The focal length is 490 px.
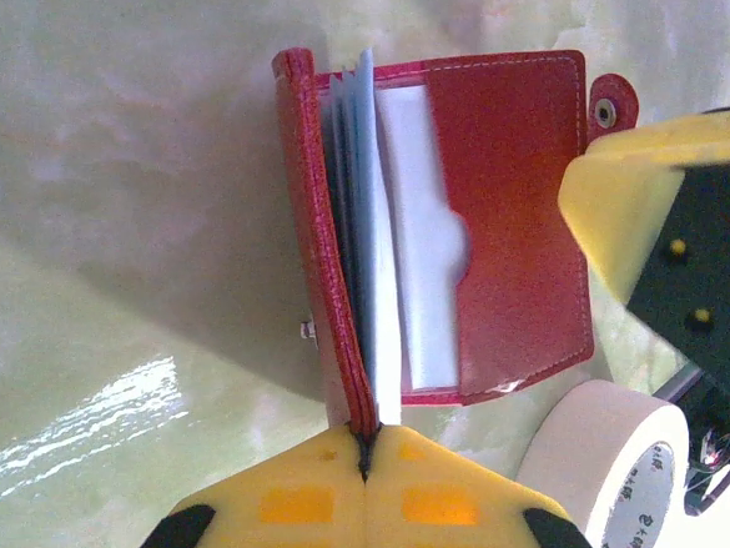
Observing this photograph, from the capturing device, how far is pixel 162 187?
0.362ft

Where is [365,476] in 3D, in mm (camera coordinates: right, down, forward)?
(0, 30, 72)

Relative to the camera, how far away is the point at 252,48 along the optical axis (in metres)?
0.12

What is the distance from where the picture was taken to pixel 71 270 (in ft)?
0.34

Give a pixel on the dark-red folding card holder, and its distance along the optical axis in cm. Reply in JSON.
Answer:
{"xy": [511, 210], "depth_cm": 13.6}

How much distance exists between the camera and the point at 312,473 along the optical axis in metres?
0.07

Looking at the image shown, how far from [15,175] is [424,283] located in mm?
94

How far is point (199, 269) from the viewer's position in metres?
0.12

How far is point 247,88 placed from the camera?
4.67 inches

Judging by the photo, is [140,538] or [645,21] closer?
[140,538]

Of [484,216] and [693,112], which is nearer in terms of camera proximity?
[484,216]

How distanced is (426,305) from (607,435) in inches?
5.45

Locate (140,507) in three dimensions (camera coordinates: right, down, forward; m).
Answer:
(-0.056, 0.058, 0.120)

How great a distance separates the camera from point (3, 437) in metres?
0.10

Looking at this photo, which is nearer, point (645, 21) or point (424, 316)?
point (424, 316)

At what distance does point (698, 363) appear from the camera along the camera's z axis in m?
0.12

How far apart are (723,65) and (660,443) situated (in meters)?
0.23

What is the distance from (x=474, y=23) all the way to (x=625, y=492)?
26.3 centimetres
